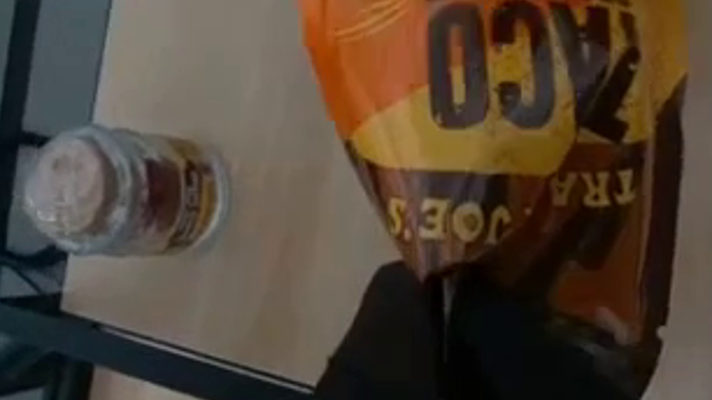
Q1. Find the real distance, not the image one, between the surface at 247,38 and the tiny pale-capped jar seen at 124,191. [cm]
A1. around 7.8 centimeters

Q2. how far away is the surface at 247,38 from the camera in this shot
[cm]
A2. around 26.7 centimeters

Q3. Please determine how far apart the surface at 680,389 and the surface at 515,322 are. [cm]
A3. around 29.7 centimeters

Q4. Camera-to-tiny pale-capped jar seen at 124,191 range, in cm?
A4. around 22.0 centimeters

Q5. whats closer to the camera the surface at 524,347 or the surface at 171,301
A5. the surface at 524,347

